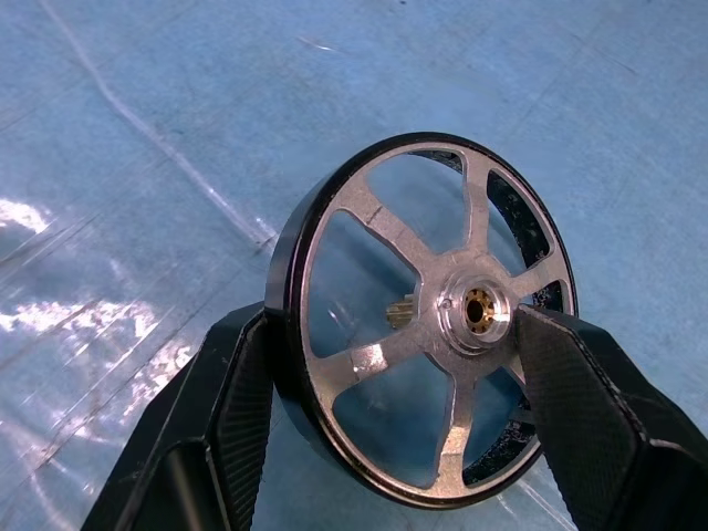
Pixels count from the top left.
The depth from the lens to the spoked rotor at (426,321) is 0.095 m.
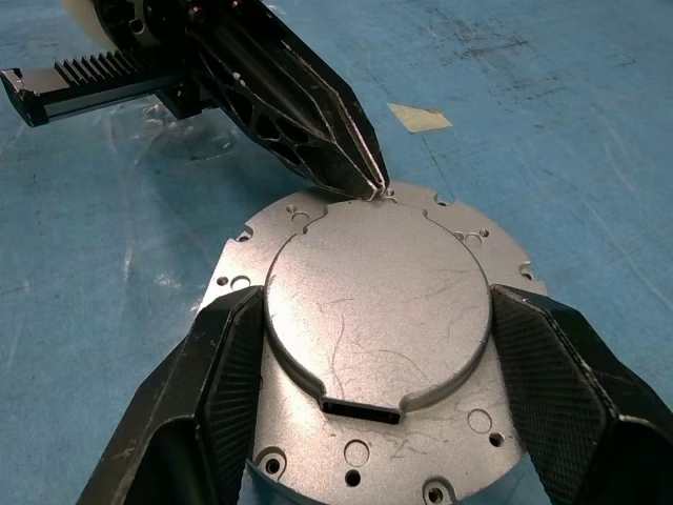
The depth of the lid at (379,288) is 0.097 m.
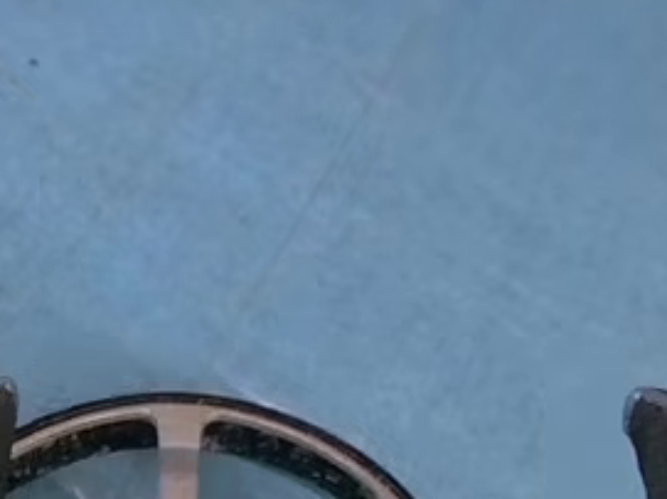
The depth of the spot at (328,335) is 0.178 m.
